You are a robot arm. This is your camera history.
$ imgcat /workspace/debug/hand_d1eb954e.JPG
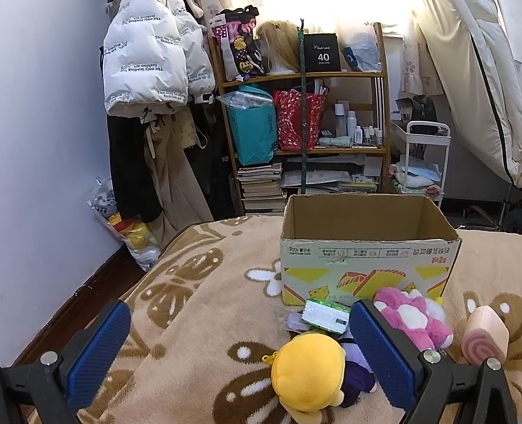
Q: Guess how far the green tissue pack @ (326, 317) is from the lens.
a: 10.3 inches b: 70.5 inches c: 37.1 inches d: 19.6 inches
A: a
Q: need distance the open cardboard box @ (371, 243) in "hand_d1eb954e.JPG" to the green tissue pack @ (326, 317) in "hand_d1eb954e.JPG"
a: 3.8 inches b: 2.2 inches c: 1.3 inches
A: a
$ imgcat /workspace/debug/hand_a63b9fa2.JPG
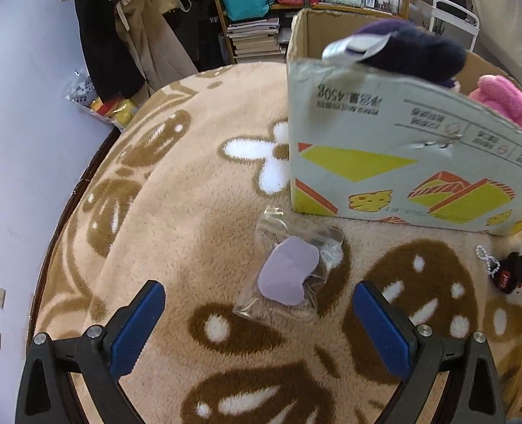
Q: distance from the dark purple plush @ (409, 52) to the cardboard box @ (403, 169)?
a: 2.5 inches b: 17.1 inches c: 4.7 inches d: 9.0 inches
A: a
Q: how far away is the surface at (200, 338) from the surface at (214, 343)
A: 0.4 inches.
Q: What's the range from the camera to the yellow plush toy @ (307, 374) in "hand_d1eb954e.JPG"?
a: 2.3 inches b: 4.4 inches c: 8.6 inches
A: c
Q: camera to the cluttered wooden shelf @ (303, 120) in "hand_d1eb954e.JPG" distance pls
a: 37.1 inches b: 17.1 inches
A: a
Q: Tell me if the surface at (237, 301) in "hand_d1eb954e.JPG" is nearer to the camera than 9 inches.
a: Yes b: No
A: b
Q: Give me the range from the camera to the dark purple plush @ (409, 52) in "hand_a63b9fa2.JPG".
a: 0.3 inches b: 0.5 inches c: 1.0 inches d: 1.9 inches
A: d
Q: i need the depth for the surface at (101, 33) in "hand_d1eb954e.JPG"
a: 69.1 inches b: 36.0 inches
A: b
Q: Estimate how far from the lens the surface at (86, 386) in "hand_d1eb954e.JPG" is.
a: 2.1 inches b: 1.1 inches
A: a
